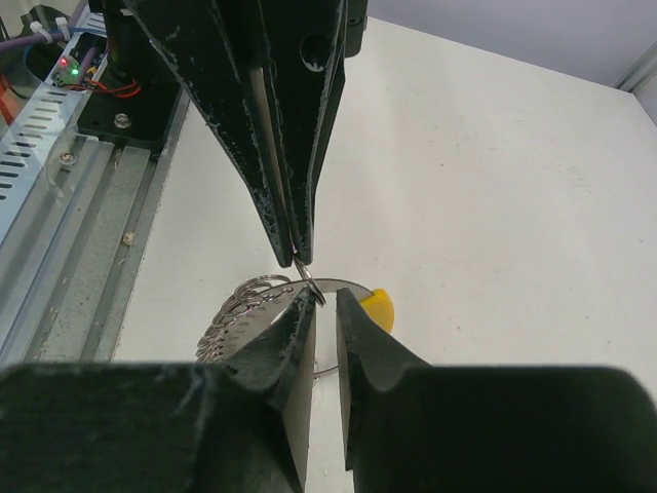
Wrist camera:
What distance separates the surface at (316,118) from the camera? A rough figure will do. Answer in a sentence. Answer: The surface at (316,118) is at a depth of 11 cm.
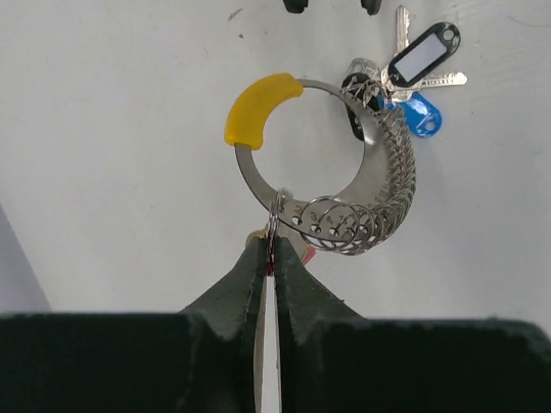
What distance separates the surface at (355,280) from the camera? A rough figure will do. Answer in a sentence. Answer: The surface at (355,280) is at a depth of 35 cm.
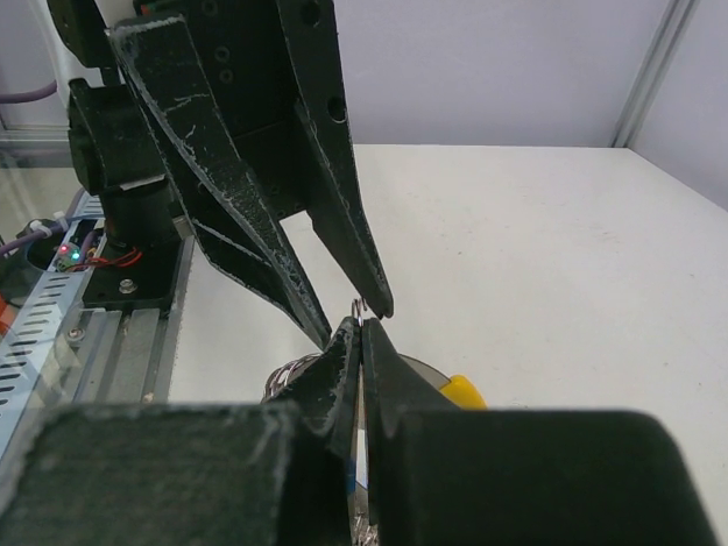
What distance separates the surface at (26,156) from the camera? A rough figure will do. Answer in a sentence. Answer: The surface at (26,156) is at a depth of 62 cm.
